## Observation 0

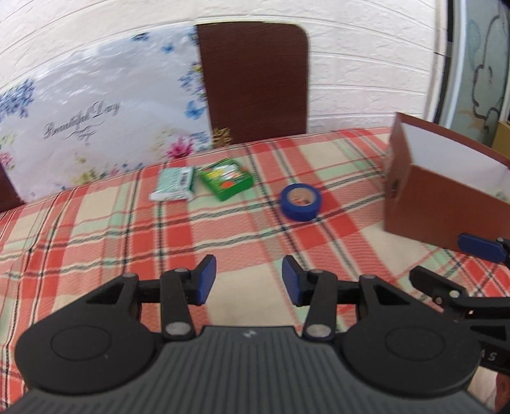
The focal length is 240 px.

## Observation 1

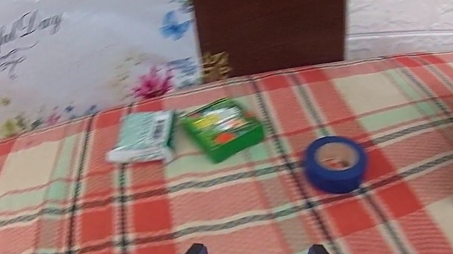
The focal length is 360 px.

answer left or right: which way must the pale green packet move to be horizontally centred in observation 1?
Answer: Right
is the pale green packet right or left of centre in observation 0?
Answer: Left
